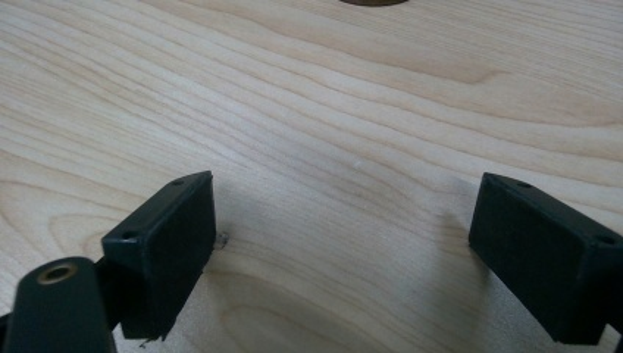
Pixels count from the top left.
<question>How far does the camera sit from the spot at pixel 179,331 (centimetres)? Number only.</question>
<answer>9</answer>
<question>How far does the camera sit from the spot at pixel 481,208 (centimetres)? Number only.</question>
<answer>8</answer>
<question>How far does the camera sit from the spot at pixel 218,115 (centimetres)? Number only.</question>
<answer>12</answer>
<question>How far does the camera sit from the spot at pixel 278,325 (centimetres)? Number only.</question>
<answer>9</answer>
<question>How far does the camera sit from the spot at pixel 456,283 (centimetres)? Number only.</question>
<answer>9</answer>
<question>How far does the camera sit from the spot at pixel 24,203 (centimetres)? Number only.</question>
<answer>11</answer>
